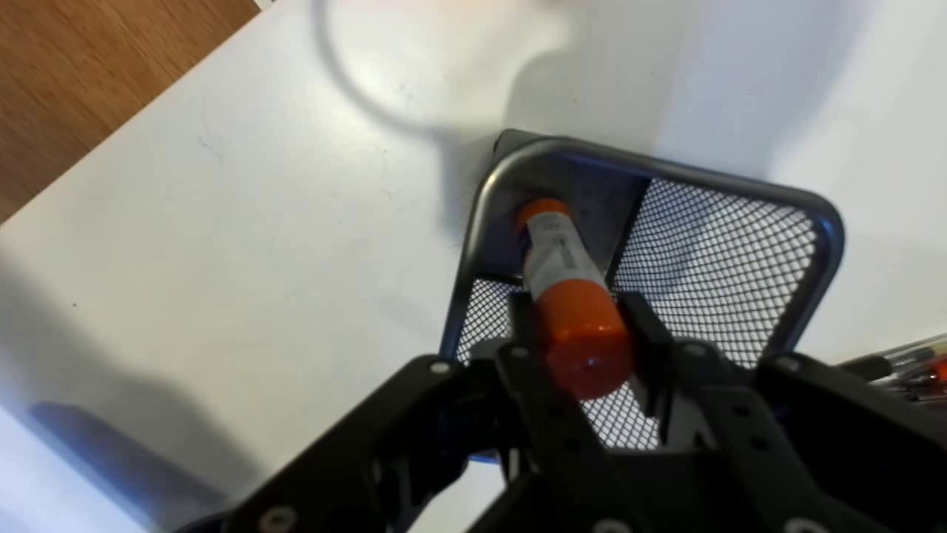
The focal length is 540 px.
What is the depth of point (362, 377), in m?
0.282
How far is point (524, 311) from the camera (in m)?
0.153
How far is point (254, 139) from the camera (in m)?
0.228
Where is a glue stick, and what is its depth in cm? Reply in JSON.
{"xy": [587, 341], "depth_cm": 14.2}
